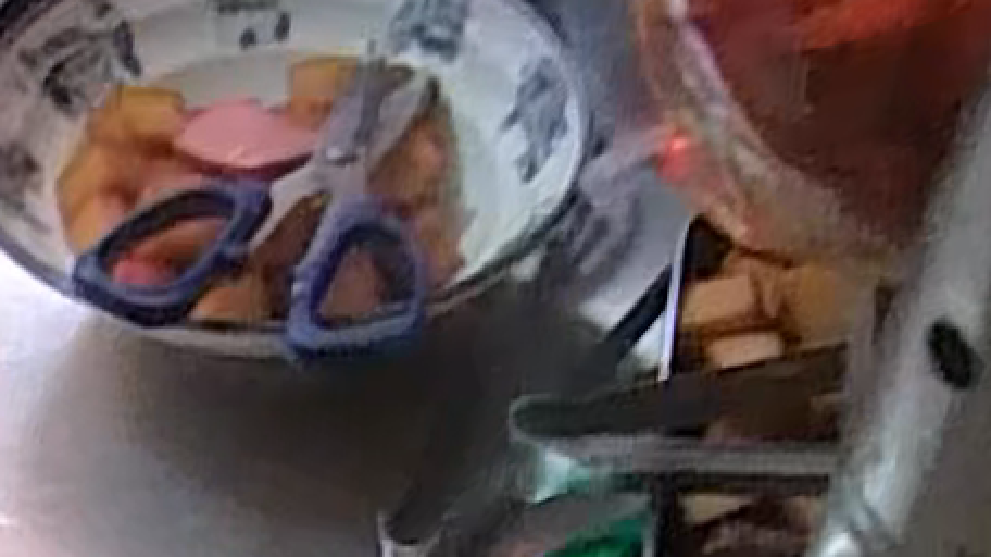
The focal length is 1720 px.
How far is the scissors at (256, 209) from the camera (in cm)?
52.3
